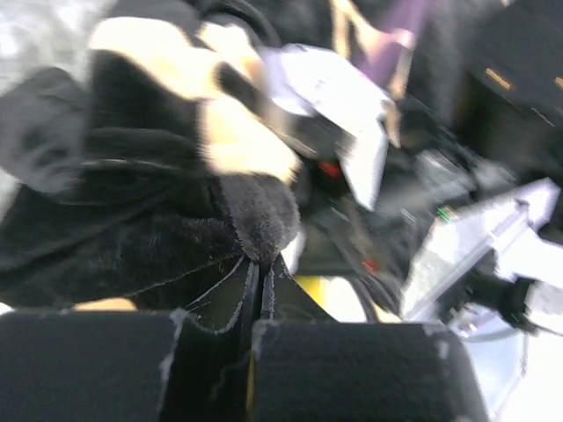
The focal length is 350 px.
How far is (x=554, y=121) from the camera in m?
0.130

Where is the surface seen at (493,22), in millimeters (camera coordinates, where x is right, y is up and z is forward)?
(84, 75, 134)

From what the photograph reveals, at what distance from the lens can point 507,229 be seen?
2.379 feet

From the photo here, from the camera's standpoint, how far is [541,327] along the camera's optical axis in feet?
1.696

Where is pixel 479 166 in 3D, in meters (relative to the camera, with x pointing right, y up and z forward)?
(0.109, 0.025, 0.186)

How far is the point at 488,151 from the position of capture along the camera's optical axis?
0.554ft

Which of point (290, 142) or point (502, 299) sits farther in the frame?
point (502, 299)

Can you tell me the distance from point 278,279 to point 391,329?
7.2 centimetres

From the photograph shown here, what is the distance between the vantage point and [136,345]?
3.2 cm

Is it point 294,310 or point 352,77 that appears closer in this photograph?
point 294,310

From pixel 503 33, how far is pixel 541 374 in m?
1.250

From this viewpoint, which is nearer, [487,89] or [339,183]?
[487,89]

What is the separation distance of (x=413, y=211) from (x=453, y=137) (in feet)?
0.150

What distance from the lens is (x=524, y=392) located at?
1042 millimetres

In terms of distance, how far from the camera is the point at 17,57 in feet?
0.686

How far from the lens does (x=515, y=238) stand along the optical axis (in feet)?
2.500

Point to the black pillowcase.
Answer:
[132,220]

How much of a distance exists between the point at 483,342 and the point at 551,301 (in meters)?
0.308
